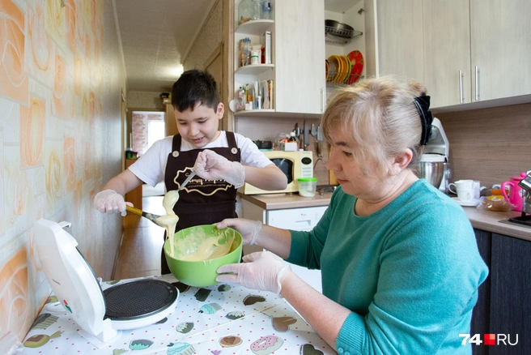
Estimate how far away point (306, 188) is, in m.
2.31
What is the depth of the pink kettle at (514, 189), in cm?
172.5
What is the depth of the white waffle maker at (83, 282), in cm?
67.7
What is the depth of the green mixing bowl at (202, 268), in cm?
87.0
